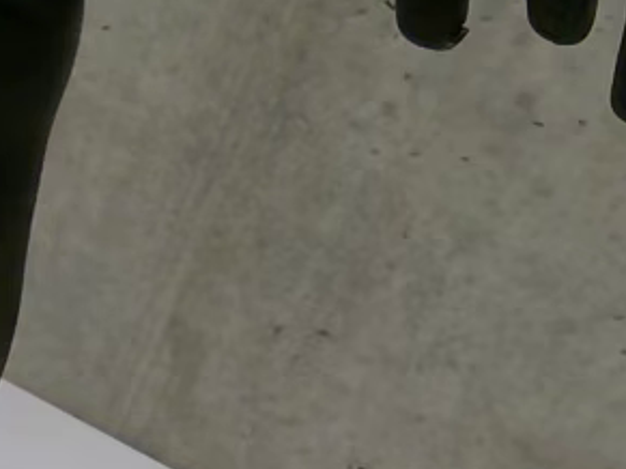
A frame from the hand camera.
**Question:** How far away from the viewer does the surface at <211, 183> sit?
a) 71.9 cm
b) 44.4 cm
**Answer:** a)

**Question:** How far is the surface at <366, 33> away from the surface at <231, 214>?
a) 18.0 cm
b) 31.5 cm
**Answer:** a)

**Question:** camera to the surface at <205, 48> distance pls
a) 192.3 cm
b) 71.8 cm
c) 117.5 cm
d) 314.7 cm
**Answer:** b)

